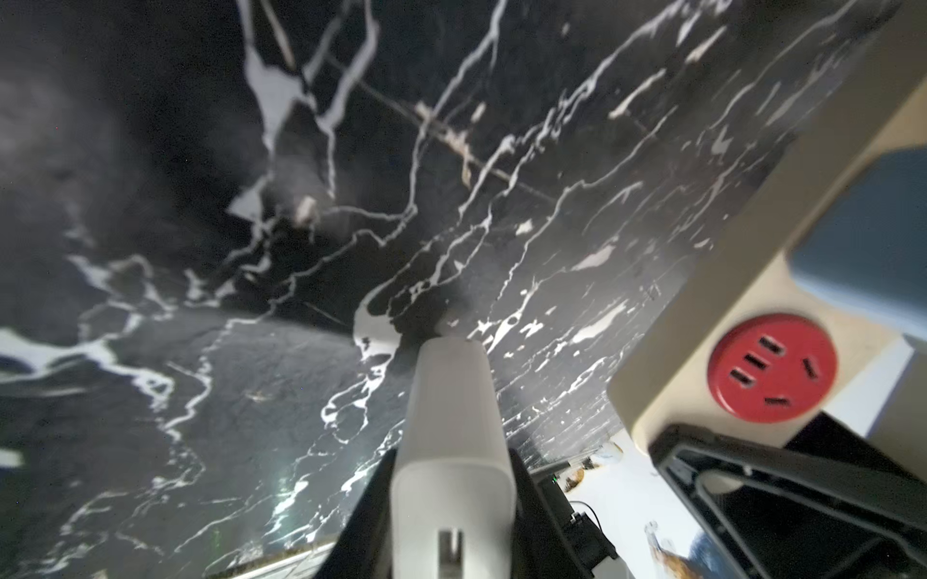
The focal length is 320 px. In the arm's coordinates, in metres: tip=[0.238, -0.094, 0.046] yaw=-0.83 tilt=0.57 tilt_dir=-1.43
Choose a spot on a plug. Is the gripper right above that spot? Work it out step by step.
Plug: pixel (451, 450)
Where the gripper would land: (402, 356)
Gap right in the image ≈ -0.003 m
Gap up in the image ≈ 0.027 m, after correcting for the viewing angle (in raw pixels, the point is below the landing spot)
Image right, in the arm's axes = (cos(yaw), sin(yaw)) = (cos(-0.83), sin(-0.83)) = (0.675, -0.738)
Image up, in the arm's axes = (-sin(yaw), cos(yaw)) = (0.738, 0.675)
Move = gap right × image right + gap up × image up = -0.003 × (0.675, -0.738) + 0.027 × (0.738, 0.675) = (0.018, 0.020) m
Target = tip + move = (0.238, -0.094) + (0.018, 0.020) = (0.256, -0.074) m
Length of the move = √(0.018² + 0.020²) = 0.027 m
Lined up (within 0.02 m)? 0.027 ≥ 0.02, so no
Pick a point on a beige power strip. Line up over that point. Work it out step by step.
Beige power strip: pixel (702, 311)
Where the gripper would land: (402, 356)
Gap right in the image ≈ 0.095 m
Gap up in the image ≈ 0.018 m
Image right, in the arm's axes = (cos(yaw), sin(yaw)) = (cos(-0.83), sin(-0.83)) = (0.675, -0.738)
Image up, in the arm's axes = (-sin(yaw), cos(yaw)) = (0.738, 0.675)
Move = gap right × image right + gap up × image up = 0.095 × (0.675, -0.738) + 0.018 × (0.738, 0.675) = (0.077, -0.058) m
Target = tip + move = (0.238, -0.094) + (0.077, -0.058) = (0.315, -0.152) m
Length of the move = √(0.077² + (-0.058)²) = 0.096 m
Lined up before moving (within 0.02 m)? 0.096 ≥ 0.02, so no
